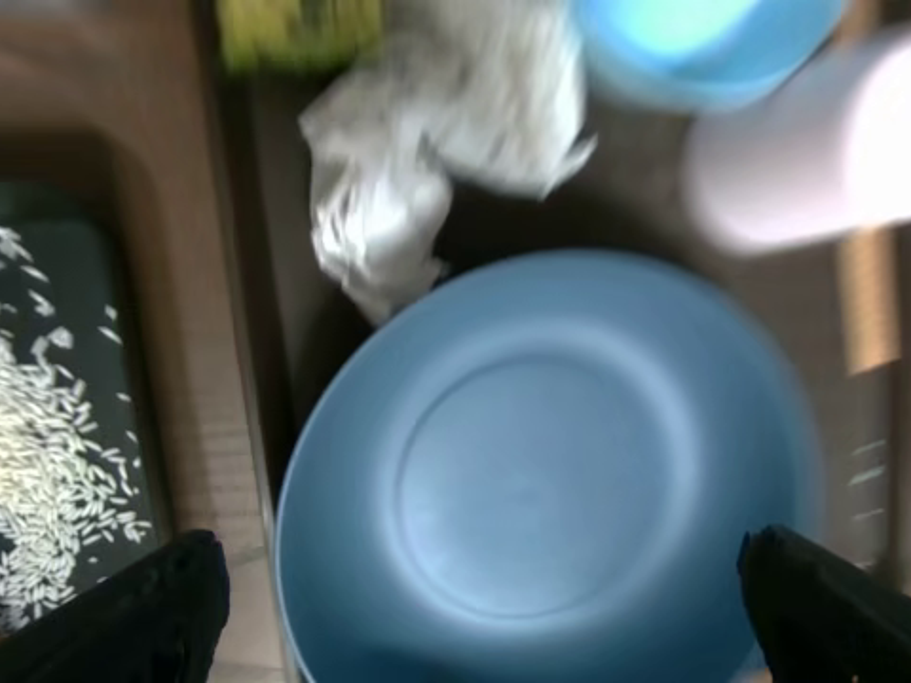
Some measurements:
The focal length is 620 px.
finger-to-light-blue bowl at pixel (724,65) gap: 8 inches
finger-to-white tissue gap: 6 inches
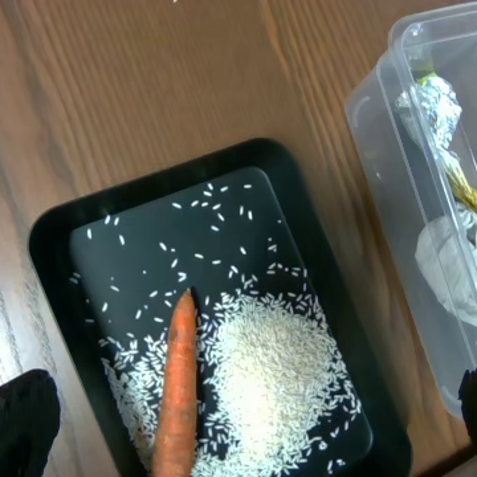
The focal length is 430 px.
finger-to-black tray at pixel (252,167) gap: 10 inches
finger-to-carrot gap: 9 inches
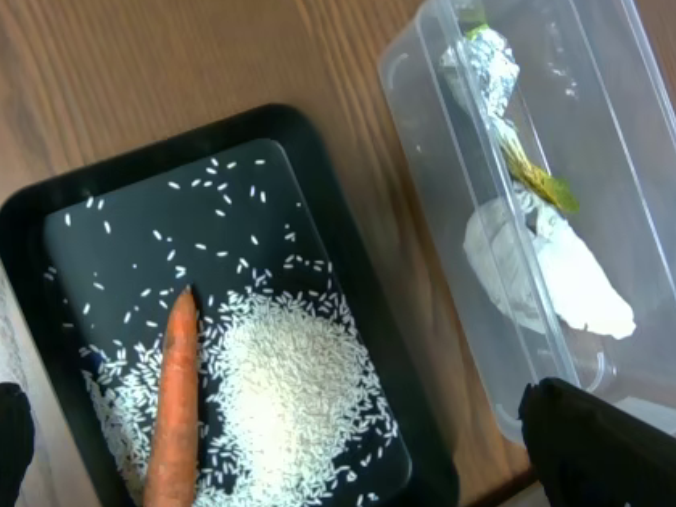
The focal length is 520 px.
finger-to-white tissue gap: 13 inches
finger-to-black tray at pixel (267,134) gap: 10 inches
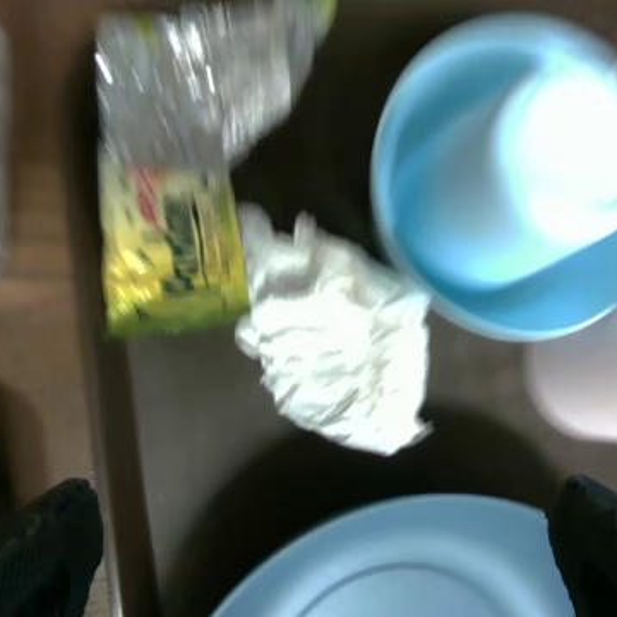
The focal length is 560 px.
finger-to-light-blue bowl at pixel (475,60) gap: 7 inches
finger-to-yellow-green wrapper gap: 6 inches
